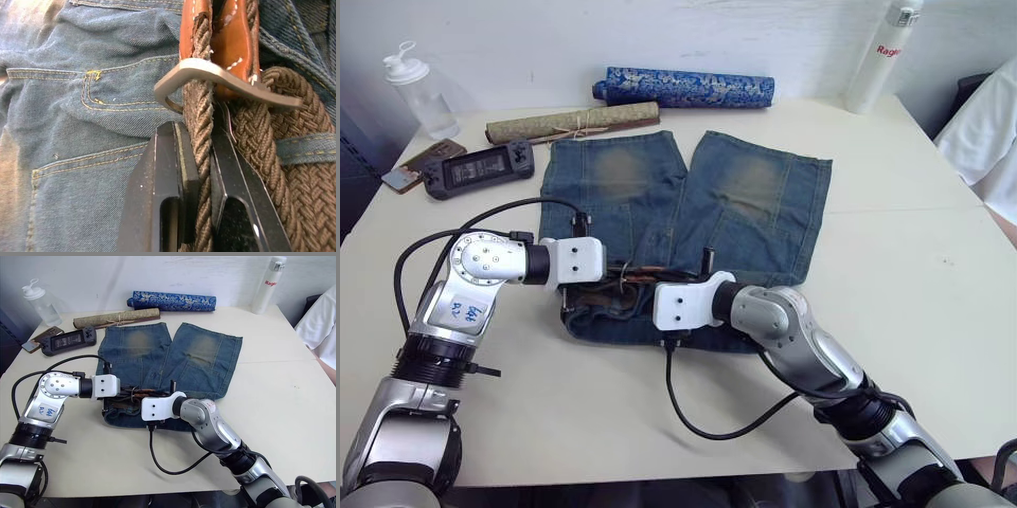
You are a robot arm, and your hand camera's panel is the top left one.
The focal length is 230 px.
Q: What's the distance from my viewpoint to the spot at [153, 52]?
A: It's 17.8 cm away.
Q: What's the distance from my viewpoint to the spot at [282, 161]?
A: It's 8.1 cm away.
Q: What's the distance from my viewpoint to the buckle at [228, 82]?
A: It's 6.7 cm away.
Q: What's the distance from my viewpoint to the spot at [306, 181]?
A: It's 7.5 cm away.
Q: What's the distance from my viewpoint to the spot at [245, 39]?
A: It's 7.6 cm away.
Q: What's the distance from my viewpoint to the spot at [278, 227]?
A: It's 5.2 cm away.
